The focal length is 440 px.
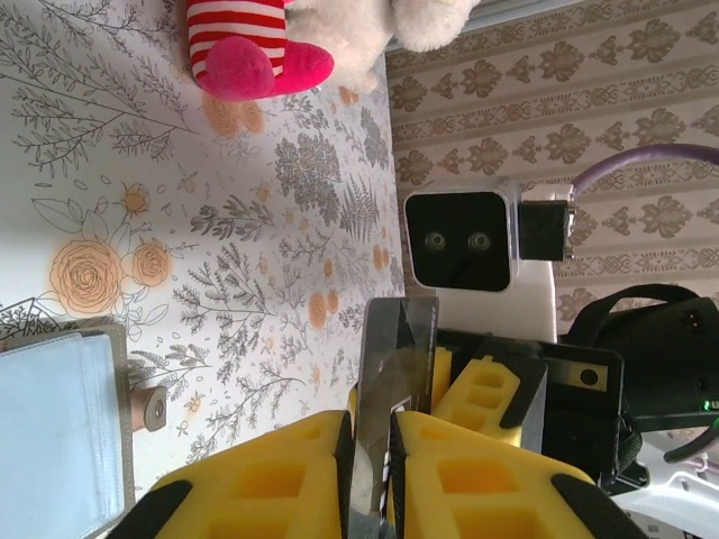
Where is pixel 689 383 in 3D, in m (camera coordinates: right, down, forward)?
(0.150, 0.052, 0.199)

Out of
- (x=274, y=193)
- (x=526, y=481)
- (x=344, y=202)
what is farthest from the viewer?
(x=344, y=202)

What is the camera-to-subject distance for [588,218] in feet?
2.38

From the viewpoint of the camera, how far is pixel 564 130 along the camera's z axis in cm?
73.7

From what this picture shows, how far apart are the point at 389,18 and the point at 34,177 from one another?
32.3 centimetres

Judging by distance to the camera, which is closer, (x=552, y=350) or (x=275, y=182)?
(x=552, y=350)

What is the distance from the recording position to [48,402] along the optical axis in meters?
0.18

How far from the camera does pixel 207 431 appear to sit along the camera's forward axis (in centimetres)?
29.8

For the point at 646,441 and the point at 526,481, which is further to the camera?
the point at 646,441

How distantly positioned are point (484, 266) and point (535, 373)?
46 millimetres

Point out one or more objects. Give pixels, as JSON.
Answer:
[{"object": "shiny credit card", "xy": [399, 354]}]

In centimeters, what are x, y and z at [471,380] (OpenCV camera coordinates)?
(3.6, 3.7, 14.5)

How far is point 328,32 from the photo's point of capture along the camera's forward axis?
408 mm

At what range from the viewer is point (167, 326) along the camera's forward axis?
10.75 inches

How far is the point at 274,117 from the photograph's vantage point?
41.2 centimetres

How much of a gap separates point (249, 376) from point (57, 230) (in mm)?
181

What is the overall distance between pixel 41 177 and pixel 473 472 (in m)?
0.23

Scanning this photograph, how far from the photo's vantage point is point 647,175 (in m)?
0.69
